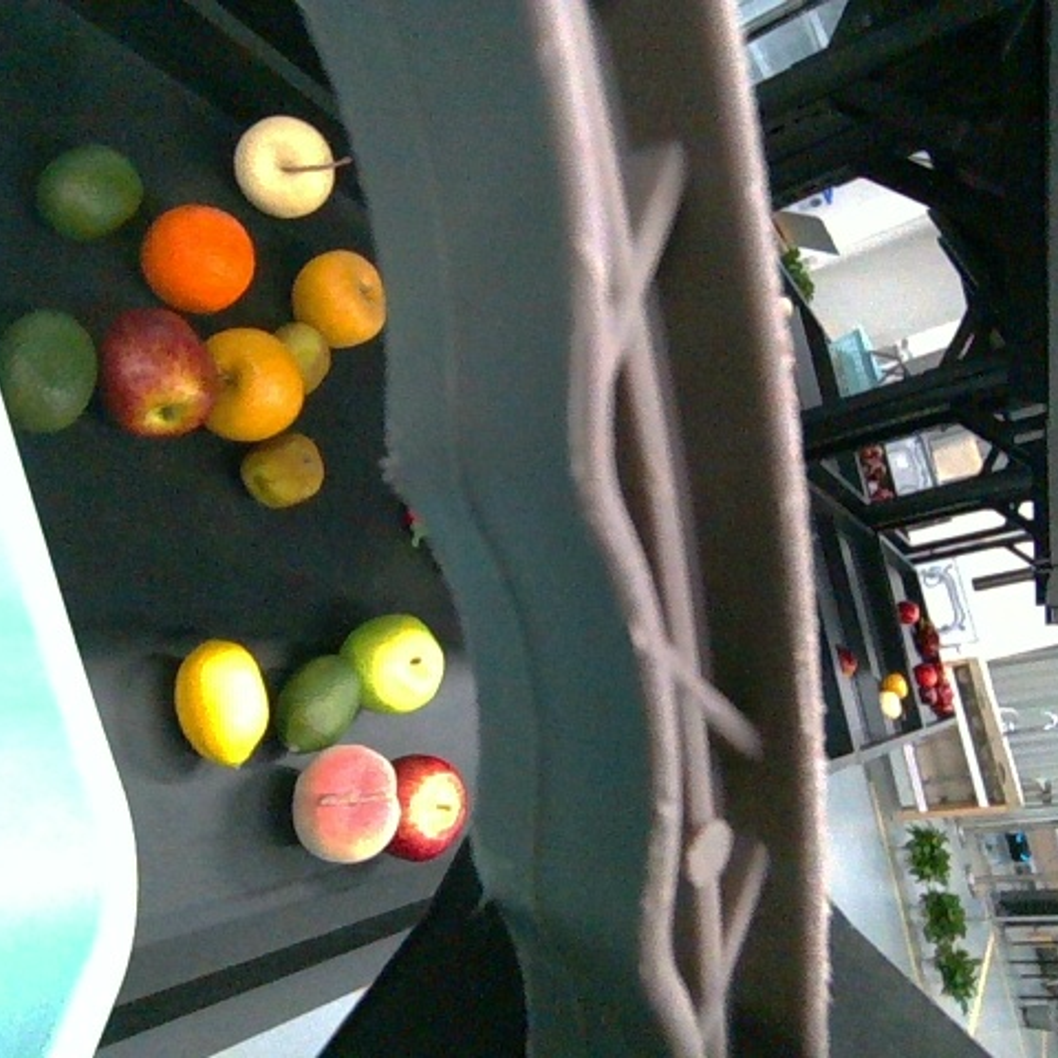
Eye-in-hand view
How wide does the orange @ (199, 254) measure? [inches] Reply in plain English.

Best guess: 3.0 in.

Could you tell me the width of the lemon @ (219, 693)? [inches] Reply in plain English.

Somewhere near 2.2 in.

